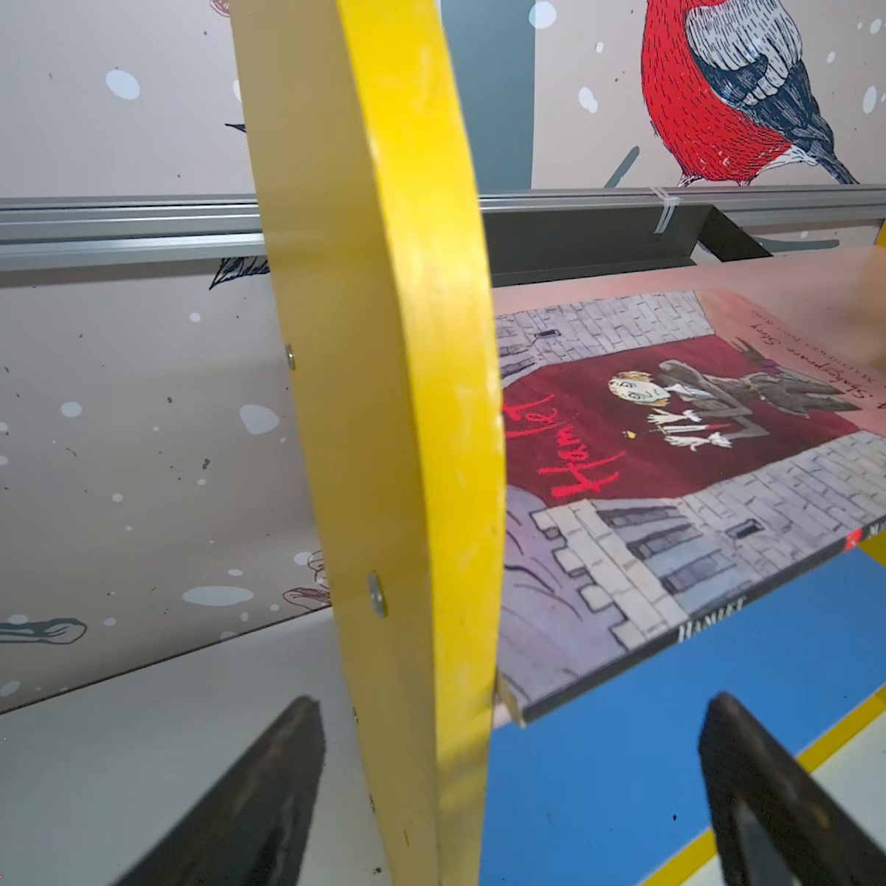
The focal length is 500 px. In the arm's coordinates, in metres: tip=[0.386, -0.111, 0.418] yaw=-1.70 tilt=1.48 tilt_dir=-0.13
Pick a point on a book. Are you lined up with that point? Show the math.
Book: at (712, 456)
Going straight down, the gripper lands at: (506, 720)
Gap right in the image ~ 0.063 m
Gap up in the image ~ 0.071 m
Image right, in the arm's axes = (cos(yaw), sin(yaw)) = (cos(-1.70), sin(-1.70)) = (-0.129, -0.992)
Image up, in the arm's axes = (-sin(yaw), cos(yaw)) = (0.992, -0.129)
Move = gap right * image right + gap up * image up = 0.063 * (-0.129, -0.992) + 0.071 * (0.992, -0.129) = (0.062, -0.072) m
New position = tip + move = (0.386, -0.111) + (0.062, -0.072) = (0.448, -0.183) m
Length of the move = sqrt(0.062**2 + (-0.072)**2) = 0.095 m
Lined up (within 0.02 m)? 0.095 >= 0.02, so no
